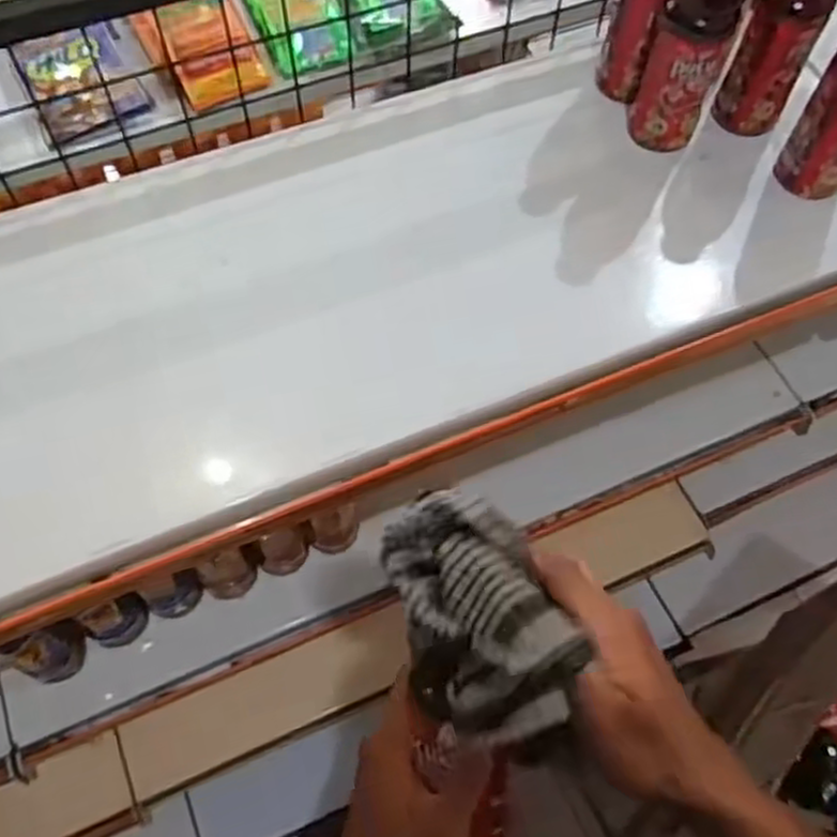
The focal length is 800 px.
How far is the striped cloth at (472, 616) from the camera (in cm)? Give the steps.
Edges: (402, 510), (541, 734)
Physical span ≈ 12.0 cm
Apparent span = sqrt((541 - 402)^2 + (734 - 510)^2) = 264 px
Depth = focal length * physical span / apparent span = 800 * 12.0 / 264 = 36.4 cm
